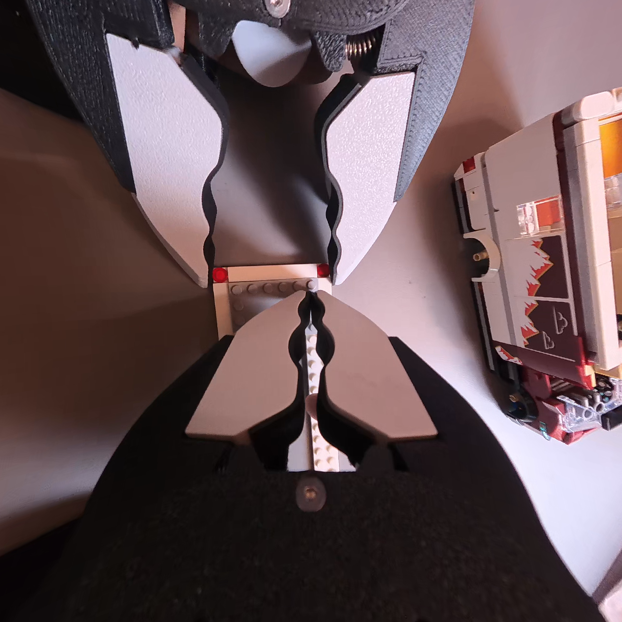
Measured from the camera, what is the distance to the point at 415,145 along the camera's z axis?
0.294 feet

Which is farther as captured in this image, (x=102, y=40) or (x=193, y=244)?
(x=193, y=244)

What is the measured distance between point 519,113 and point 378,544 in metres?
0.238

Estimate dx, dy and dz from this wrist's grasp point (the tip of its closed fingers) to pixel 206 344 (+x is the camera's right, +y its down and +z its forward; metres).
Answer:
(-0.058, 0.027, 0.001)

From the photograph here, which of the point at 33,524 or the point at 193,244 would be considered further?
the point at 33,524

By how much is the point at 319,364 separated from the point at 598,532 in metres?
0.314

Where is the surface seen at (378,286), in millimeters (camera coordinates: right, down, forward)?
(42, -15, 162)

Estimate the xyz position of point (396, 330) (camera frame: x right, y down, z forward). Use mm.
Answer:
(55, 13, 169)

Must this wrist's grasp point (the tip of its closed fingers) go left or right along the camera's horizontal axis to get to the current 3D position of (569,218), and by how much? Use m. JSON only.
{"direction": "right", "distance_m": 0.111}

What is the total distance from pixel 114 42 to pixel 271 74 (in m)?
0.048

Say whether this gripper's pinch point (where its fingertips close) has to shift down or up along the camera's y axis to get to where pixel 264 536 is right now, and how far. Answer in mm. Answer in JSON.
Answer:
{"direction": "down", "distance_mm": 47}

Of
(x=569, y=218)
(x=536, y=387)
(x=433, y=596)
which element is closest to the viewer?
(x=433, y=596)

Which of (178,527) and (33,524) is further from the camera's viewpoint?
(33,524)

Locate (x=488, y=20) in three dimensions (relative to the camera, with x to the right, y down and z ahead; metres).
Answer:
(0.104, -0.171, 0.154)

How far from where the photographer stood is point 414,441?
6.3 cm

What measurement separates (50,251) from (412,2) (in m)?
0.168

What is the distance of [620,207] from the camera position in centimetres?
13.1

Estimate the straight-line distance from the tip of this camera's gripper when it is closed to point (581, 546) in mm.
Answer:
338

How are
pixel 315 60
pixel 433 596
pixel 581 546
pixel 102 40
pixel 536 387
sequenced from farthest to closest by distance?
pixel 581 546
pixel 536 387
pixel 315 60
pixel 102 40
pixel 433 596

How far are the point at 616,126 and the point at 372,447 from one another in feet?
0.614

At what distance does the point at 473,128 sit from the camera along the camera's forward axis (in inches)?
6.35

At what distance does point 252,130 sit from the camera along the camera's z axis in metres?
0.136

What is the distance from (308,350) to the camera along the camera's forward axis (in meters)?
0.156

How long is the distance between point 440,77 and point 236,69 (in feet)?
0.252

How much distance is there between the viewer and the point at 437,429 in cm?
6.5

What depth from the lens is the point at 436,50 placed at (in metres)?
0.072

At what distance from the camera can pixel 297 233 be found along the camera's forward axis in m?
0.148
